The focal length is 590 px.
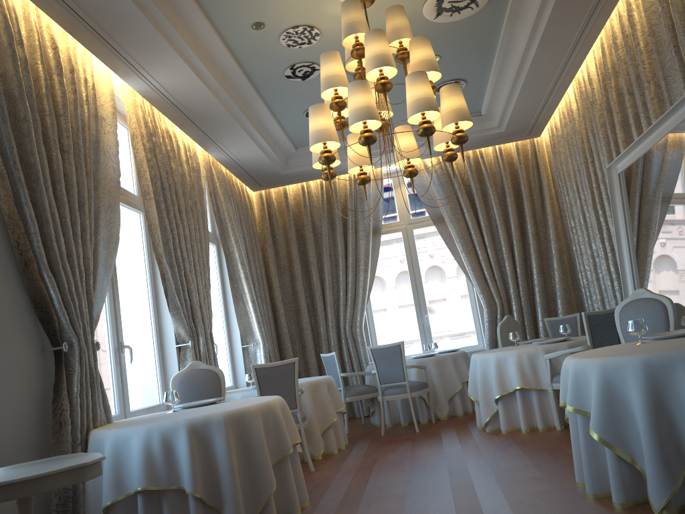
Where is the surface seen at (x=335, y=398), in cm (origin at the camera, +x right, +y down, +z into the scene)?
(-8, 165, 690)

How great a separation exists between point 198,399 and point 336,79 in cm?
318

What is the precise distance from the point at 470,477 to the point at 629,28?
15.5 feet

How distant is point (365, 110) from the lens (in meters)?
4.50

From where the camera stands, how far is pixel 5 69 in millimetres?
4238

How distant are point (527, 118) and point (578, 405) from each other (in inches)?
241

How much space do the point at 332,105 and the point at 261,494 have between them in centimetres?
305

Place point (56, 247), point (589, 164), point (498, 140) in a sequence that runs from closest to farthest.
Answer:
point (56, 247) → point (589, 164) → point (498, 140)

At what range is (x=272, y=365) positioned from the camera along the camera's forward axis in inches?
230

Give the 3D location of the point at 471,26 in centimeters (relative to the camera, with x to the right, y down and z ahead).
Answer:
(140, -250, 643)

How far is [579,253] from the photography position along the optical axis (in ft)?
29.6

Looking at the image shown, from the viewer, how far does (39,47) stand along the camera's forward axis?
468 centimetres

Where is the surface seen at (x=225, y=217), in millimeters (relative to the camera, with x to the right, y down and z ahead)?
(-1692, -577, 8597)

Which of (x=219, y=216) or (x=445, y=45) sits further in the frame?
(x=219, y=216)

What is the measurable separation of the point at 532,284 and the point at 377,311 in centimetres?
736

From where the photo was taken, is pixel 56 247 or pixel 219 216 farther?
pixel 219 216

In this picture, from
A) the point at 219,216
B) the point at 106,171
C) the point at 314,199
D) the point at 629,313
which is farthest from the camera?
the point at 314,199

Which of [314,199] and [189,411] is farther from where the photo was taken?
[314,199]

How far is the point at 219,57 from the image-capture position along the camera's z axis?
6.15 m

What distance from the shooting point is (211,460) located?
3.91 meters

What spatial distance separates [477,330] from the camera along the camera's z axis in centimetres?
999

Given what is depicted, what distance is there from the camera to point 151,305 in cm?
654

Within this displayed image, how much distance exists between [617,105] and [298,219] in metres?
5.52
